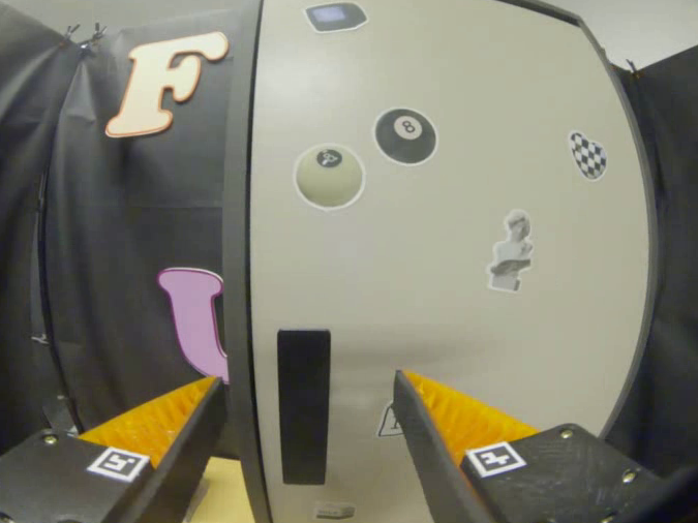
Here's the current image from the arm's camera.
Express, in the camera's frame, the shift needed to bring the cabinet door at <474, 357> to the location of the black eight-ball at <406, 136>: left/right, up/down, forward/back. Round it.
0.05 meters to the left, 0.17 meters up and 0.01 meters forward
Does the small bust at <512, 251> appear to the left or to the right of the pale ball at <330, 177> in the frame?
right
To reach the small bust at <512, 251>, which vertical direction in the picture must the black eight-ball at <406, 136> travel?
down
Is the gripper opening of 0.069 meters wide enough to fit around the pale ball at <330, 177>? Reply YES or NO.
YES
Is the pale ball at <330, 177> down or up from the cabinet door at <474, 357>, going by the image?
up
